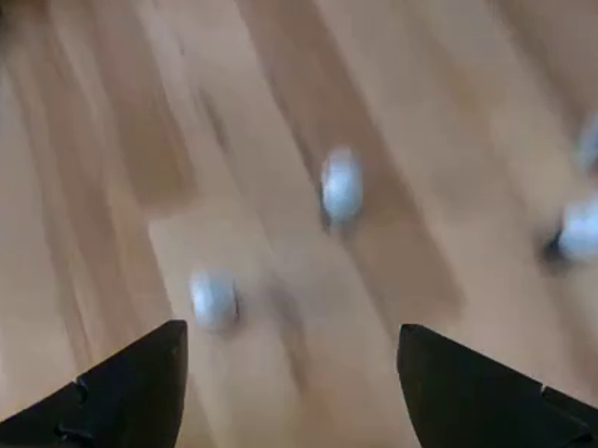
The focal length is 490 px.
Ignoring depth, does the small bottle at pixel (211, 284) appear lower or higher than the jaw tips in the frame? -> Higher.
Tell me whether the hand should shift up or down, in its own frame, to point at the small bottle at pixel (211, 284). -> Down.
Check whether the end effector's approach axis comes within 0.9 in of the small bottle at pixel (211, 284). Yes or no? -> No.
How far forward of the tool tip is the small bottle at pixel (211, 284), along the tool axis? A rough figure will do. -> Roughly 0.09 m.
